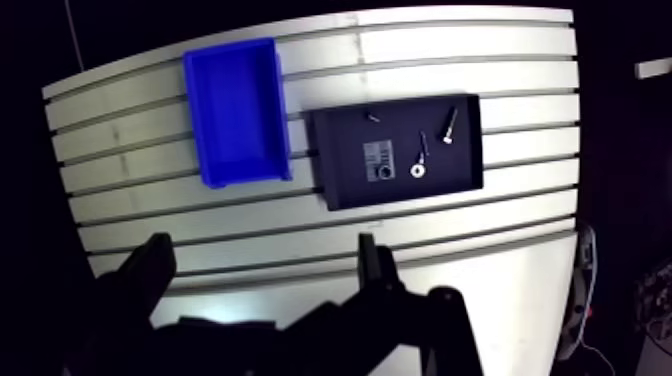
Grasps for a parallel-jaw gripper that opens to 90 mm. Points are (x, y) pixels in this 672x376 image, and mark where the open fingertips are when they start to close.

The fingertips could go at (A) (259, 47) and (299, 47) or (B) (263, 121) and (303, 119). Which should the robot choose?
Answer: B

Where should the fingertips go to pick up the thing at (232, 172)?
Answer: [[189, 133], [221, 122]]

